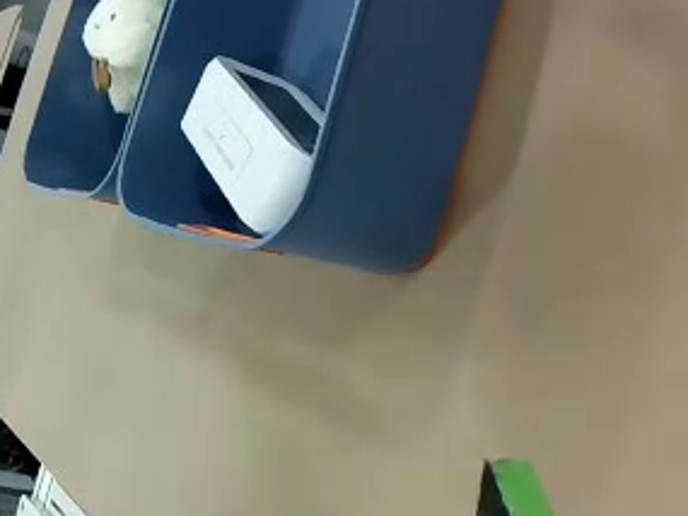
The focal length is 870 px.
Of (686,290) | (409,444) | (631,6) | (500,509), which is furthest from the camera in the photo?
(409,444)

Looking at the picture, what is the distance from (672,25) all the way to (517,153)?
0.321 feet

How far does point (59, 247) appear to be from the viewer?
823mm

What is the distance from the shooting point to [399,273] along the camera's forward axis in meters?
0.458

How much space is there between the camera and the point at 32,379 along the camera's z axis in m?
0.800

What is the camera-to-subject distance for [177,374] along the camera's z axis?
599 millimetres

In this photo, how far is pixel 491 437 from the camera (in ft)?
1.269

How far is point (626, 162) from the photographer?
36.9 cm

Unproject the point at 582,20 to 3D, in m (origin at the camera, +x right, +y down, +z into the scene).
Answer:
(0.118, -0.113, 0.404)

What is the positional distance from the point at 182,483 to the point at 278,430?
10.4 cm

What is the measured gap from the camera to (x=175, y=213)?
53.4 centimetres

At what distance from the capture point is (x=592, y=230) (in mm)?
375

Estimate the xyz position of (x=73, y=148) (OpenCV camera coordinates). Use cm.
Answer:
(-22.2, -9.2, 69.9)

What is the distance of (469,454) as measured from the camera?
1.287 ft

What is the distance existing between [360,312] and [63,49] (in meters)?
0.379

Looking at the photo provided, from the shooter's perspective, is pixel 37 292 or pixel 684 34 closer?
pixel 684 34

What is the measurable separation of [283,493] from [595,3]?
1.009 ft

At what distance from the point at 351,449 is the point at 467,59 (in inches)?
8.20

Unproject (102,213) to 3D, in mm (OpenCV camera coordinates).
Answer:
(-214, -40, 761)

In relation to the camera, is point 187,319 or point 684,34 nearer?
point 684,34

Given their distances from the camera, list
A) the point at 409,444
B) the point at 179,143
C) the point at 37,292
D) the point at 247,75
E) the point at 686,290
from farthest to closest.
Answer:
the point at 37,292, the point at 179,143, the point at 247,75, the point at 409,444, the point at 686,290

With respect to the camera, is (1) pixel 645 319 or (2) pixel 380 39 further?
(2) pixel 380 39

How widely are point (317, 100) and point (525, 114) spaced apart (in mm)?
163
